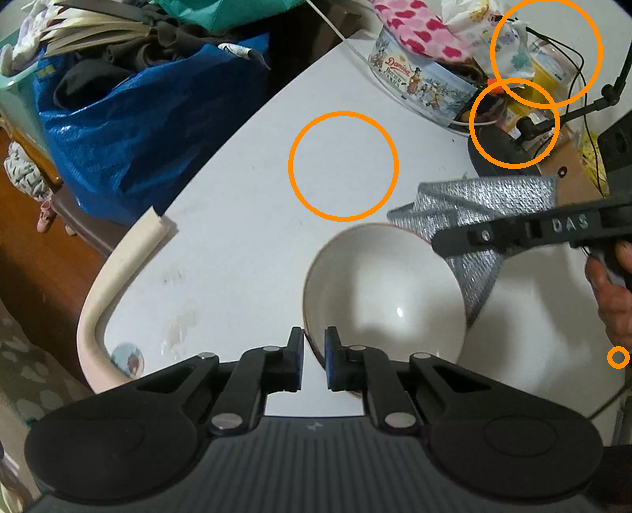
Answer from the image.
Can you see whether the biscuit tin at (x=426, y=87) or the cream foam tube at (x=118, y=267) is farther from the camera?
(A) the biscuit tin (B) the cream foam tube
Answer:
(A)
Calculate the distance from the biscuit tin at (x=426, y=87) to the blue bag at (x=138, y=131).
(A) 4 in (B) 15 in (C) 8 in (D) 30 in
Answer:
(B)
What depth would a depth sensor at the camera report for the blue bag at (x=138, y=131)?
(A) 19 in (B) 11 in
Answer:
(B)
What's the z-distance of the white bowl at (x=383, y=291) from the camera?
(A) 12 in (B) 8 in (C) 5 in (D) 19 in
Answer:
(B)
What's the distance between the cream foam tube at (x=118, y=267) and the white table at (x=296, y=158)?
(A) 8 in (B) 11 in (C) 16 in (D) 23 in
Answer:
(A)
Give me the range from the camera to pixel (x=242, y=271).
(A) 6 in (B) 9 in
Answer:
(B)
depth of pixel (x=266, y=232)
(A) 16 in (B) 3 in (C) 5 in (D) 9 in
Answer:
(D)
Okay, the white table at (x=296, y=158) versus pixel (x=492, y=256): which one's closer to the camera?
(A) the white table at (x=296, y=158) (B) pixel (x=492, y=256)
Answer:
(B)
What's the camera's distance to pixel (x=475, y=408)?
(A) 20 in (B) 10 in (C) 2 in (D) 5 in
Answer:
(C)
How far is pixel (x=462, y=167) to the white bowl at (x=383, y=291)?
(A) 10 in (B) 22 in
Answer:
(A)
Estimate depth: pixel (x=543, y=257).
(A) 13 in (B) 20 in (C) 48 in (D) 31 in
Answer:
(A)
